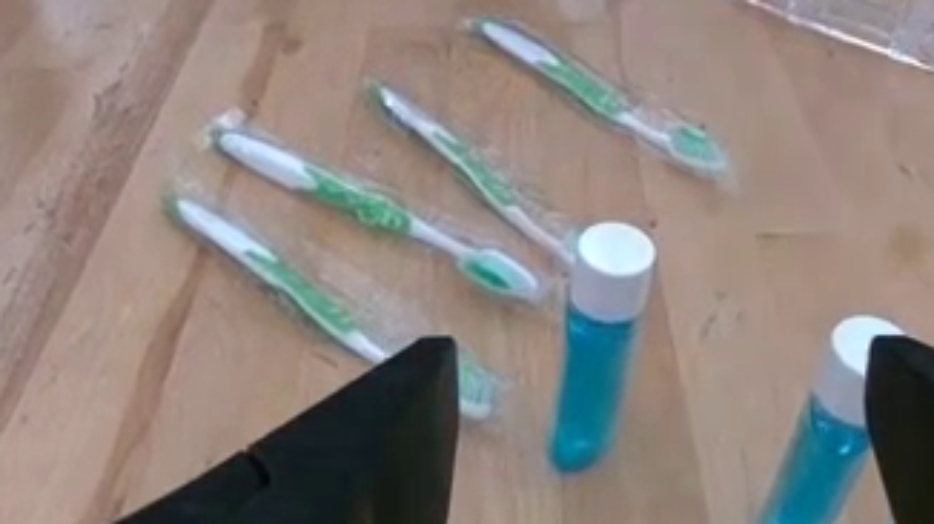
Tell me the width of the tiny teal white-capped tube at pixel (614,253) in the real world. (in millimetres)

21

